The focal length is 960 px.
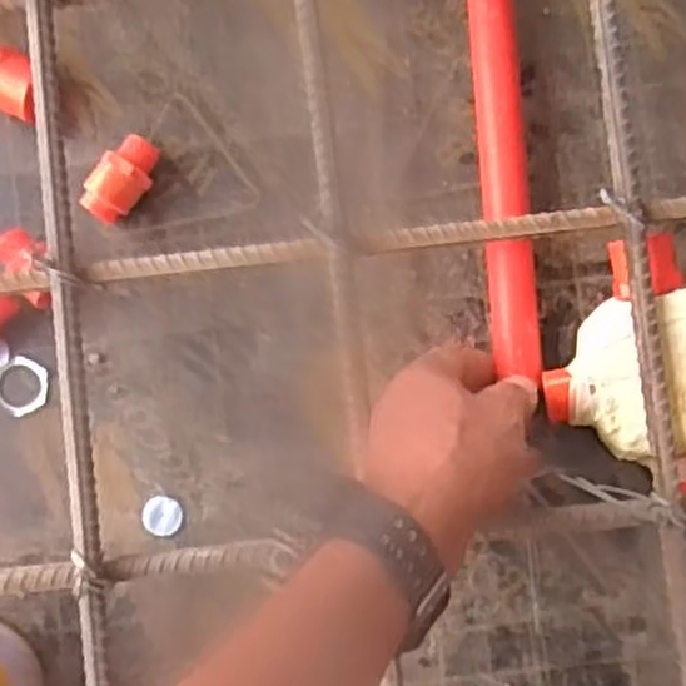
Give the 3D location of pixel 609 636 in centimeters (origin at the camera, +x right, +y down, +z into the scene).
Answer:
(14.7, 16.2, 52.0)

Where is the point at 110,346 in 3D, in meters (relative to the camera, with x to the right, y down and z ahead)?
(-0.132, 0.002, 0.558)

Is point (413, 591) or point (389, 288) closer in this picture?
point (413, 591)

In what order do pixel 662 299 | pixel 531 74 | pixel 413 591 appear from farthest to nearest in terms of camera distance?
pixel 531 74
pixel 662 299
pixel 413 591

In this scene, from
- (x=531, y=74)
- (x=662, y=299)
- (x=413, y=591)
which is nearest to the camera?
(x=413, y=591)

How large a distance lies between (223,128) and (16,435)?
0.213 m

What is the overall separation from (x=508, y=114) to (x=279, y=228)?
0.475 feet

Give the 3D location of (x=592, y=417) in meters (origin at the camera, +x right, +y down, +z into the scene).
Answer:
(0.130, 0.039, 0.491)

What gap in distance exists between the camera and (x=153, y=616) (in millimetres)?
549

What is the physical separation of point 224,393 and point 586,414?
0.668 ft

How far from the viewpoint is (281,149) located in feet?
1.868

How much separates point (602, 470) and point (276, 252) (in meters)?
0.216

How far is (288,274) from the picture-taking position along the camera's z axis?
550 mm

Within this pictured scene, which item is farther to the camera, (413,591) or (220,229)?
(220,229)

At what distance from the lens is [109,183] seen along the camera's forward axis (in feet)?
1.778

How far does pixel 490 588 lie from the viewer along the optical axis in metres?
0.525

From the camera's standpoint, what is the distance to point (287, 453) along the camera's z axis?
55.3 centimetres

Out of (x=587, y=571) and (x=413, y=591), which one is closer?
(x=413, y=591)

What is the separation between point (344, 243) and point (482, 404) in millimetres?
120

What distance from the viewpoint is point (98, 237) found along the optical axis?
55.2 cm

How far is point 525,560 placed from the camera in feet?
1.727

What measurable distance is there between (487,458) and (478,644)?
172 mm

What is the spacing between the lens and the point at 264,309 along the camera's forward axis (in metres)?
0.553
